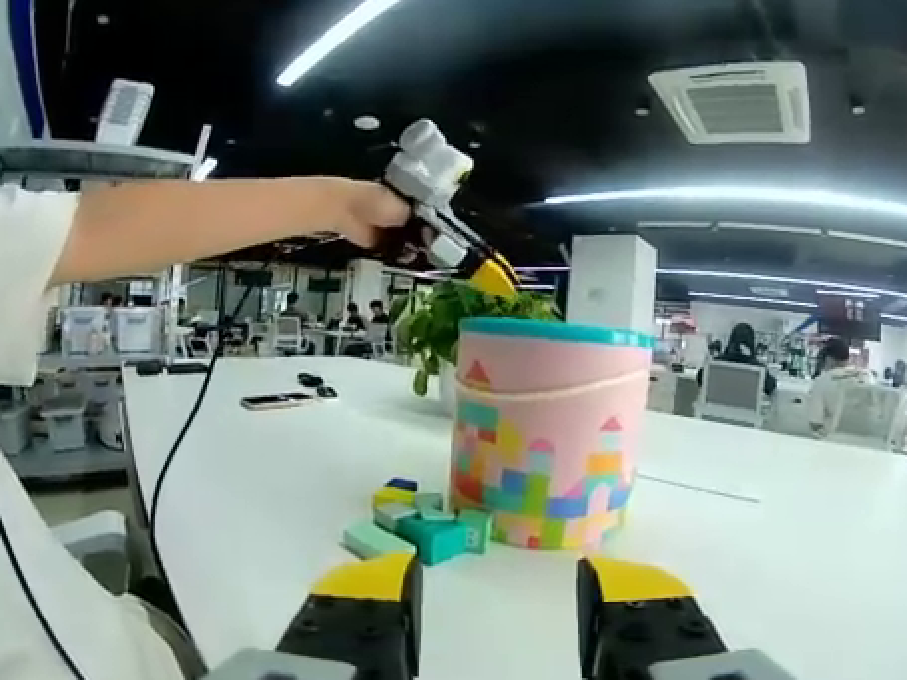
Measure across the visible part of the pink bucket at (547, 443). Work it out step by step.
Physical size ~ 17.5 cm
Opposite edges: (453, 427), (637, 442)
Apparent size = sqrt((637 - 453)**2 + (442 - 427)**2) = 185 px
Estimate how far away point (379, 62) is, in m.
2.232
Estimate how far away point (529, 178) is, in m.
4.035
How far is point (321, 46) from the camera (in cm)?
181.0
